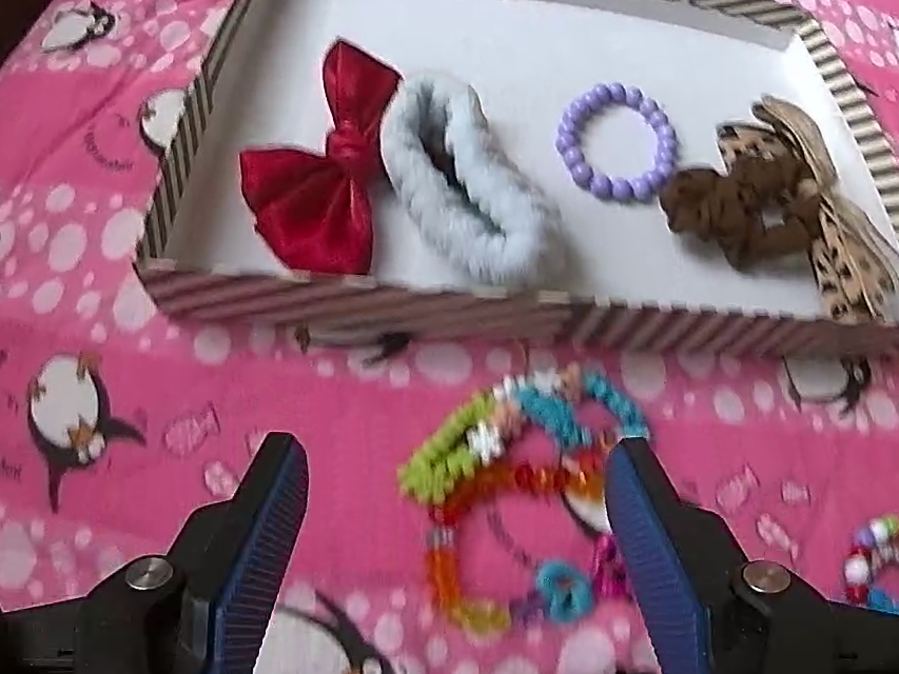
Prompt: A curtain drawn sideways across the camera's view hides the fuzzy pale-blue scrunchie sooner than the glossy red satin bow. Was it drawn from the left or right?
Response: right

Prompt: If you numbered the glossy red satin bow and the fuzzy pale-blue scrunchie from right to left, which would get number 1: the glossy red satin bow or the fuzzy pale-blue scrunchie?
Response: the fuzzy pale-blue scrunchie

